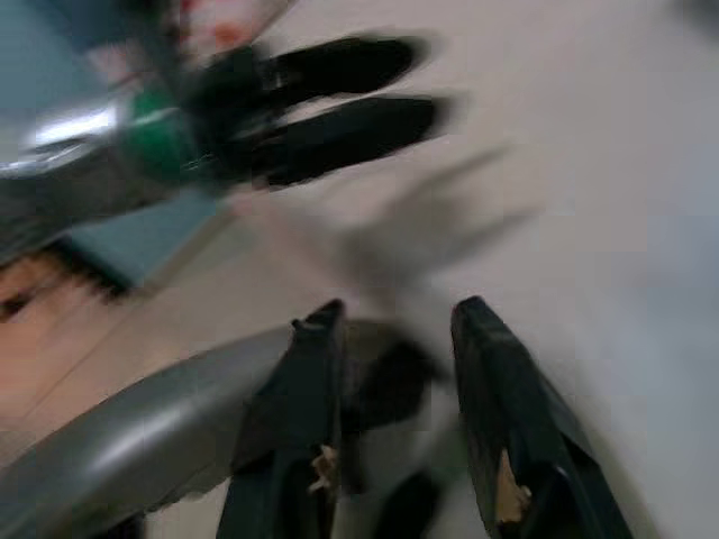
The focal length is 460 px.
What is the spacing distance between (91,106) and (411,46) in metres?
0.159

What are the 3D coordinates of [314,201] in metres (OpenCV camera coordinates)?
(-0.044, -0.060, 0.434)

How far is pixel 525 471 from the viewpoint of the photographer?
0.062m

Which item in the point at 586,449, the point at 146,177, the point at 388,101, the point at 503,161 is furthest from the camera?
the point at 503,161

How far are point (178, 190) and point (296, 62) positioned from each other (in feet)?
0.288

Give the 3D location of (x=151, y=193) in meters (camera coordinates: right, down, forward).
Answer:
(-0.108, -0.037, 0.236)

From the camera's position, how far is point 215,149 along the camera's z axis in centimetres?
19.3

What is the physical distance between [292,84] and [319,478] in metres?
0.189

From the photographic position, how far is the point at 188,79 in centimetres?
18.6

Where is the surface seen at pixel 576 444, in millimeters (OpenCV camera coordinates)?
(31, 25, 64)

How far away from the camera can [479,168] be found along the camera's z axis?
30.3 centimetres

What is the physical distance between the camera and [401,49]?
0.234m

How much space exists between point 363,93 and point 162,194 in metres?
0.118

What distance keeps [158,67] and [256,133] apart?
0.048 metres

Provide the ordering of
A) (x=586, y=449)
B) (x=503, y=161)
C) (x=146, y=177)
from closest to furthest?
(x=586, y=449) → (x=146, y=177) → (x=503, y=161)

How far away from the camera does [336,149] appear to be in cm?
19.3

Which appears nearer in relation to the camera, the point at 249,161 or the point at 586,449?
the point at 586,449

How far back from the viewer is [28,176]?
206 millimetres

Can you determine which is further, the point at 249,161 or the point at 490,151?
the point at 490,151

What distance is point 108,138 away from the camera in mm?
209

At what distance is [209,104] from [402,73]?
0.110 metres

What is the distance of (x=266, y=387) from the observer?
0.074m
